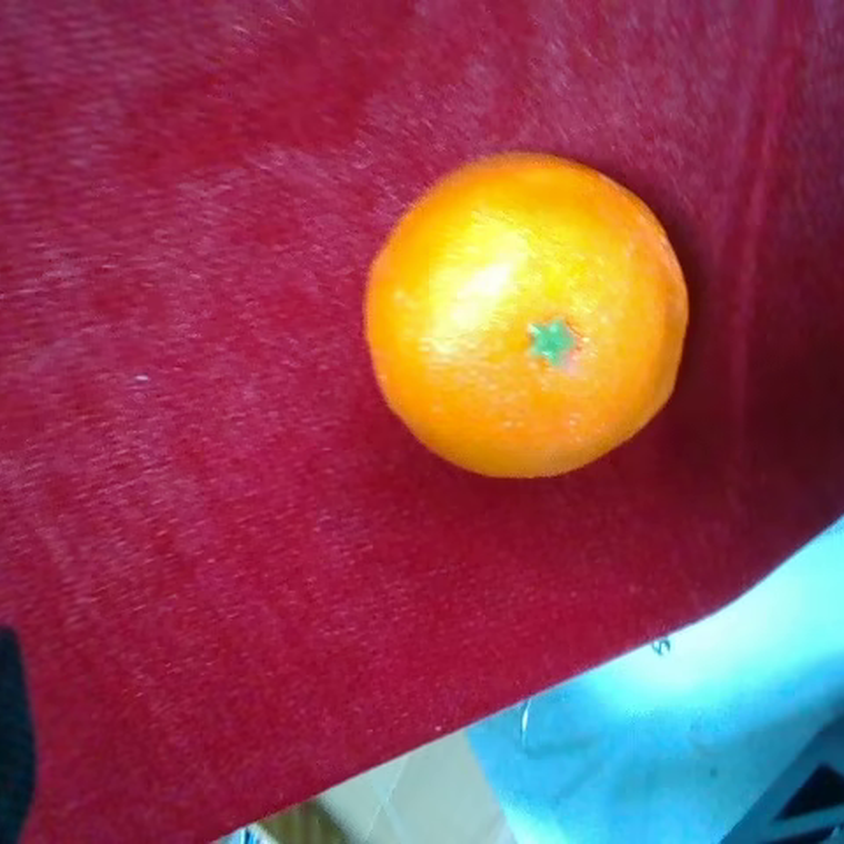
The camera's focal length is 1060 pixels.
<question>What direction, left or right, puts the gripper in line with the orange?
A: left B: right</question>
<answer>B</answer>
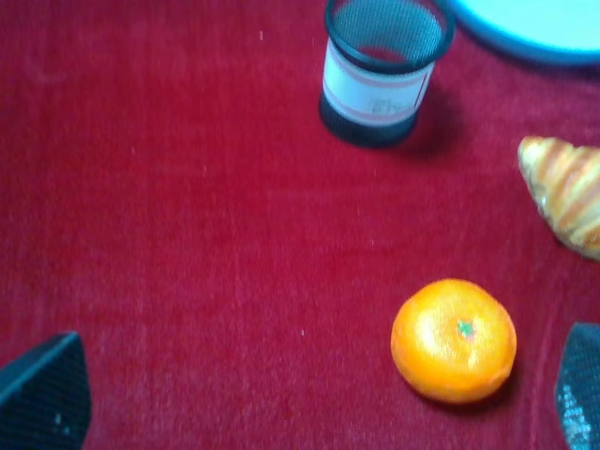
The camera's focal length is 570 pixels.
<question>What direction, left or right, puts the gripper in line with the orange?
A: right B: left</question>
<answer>A</answer>
